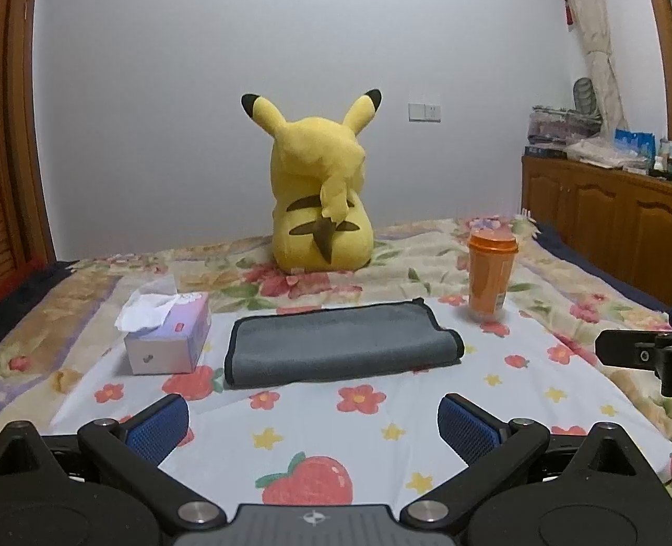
Query: distance camera pixel x=230, y=221
(Unit: centimeters) Answer in JSON.
Result: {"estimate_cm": 178.6}
Query: What's the range from the camera to pixel x=416, y=236 (centimeters)? Answer in JSON.
Result: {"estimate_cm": 107.8}
Query: Which sits in front relative to the camera, pixel x=439, y=242 or pixel x=209, y=51? Answer in JSON.
Result: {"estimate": "pixel x=439, y=242"}
Query: how far away is pixel x=249, y=165 from the camera in this shot
(Unit: centimeters) Answer in JSON.
Result: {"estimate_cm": 172.2}
Query: Kindly provide the distance between pixel x=209, y=51 and pixel x=249, y=165. (Unit: centimeters) Answer in JSON.
Result: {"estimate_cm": 60.1}
Query: What's the distance from my viewpoint to pixel x=590, y=308 (centimeters)? Answer in JSON.
Result: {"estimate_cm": 64.7}
Query: How much distance separates the camera from pixel x=338, y=302 (centimeters)? Answer in JSON.
Result: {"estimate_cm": 70.9}
Query: How far is it from pixel x=338, y=302 over to pixel x=416, y=236 (centimeters)? Answer in JSON.
Result: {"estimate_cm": 45.9}
